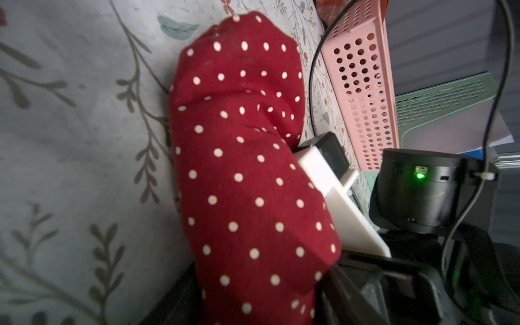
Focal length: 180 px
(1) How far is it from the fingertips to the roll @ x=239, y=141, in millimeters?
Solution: roughly 62 mm
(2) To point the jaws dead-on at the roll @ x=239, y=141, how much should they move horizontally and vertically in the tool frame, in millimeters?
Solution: left by 9 mm and up by 60 mm
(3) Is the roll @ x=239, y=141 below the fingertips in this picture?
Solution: no
